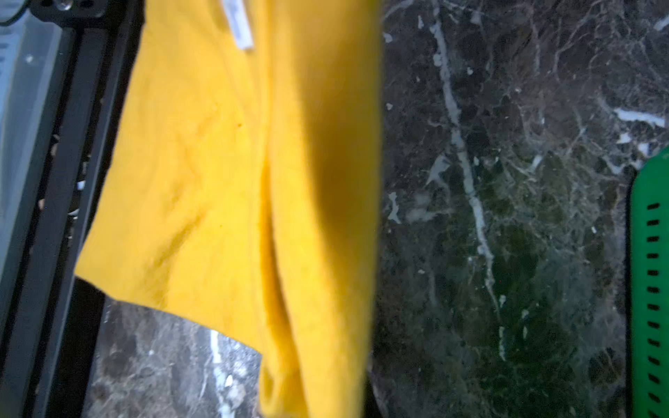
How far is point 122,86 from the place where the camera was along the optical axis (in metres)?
0.17

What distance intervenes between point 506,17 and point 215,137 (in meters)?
0.20

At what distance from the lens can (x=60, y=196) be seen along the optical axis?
16.6 cm

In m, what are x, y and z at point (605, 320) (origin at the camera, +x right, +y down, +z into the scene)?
(0.145, 0.052, 0.123)

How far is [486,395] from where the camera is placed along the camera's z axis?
64 millimetres

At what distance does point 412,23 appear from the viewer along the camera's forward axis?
15.7 centimetres

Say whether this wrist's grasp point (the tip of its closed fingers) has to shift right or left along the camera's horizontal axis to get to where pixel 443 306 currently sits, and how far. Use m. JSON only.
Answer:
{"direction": "right", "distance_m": 0.063}

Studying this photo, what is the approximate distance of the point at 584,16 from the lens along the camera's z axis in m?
0.15

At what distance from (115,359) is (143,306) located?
0.04m

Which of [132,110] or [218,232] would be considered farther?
[132,110]

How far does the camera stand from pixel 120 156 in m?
0.16

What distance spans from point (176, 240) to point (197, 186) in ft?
0.11

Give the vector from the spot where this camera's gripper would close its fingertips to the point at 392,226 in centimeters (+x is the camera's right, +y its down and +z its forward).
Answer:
(3.7, -4.3, 4.6)

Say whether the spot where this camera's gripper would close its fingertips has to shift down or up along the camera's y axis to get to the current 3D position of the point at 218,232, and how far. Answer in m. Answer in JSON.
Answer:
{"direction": "up", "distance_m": 0.040}

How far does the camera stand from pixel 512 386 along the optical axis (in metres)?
0.12

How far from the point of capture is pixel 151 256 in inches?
5.67

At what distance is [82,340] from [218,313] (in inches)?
4.09

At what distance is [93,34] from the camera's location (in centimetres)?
17.8

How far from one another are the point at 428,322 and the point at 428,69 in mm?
147

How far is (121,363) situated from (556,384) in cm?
25.5

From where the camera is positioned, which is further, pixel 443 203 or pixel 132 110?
pixel 132 110

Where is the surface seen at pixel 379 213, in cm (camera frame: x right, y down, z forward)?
(3.0, 0.0, 14.3)

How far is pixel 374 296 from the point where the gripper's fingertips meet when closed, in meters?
0.05

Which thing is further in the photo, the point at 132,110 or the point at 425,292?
the point at 132,110

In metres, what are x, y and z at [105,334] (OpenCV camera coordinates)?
(-0.148, 0.074, 0.154)
